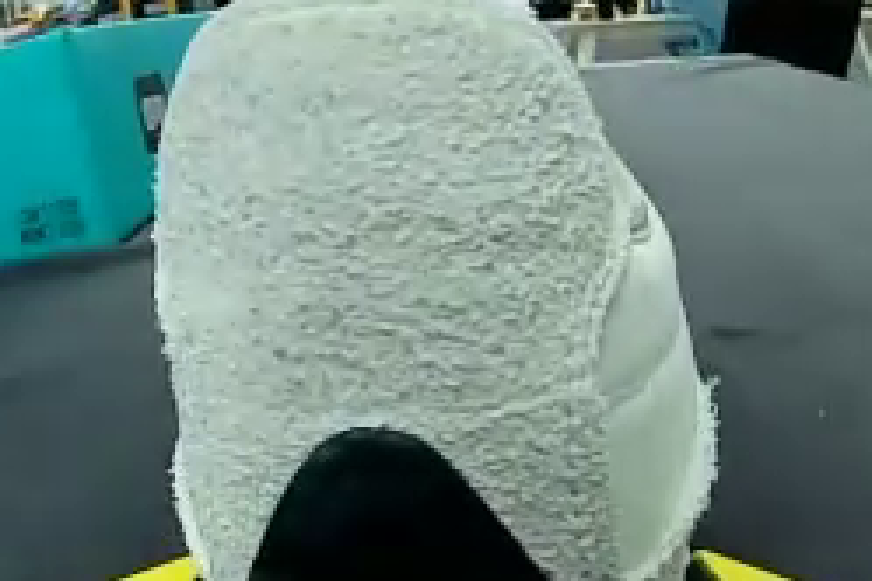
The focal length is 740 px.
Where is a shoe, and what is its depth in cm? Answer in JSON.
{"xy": [418, 267], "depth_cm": 8.3}
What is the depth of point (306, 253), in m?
0.08
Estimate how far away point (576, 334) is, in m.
0.08
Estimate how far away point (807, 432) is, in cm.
17.7
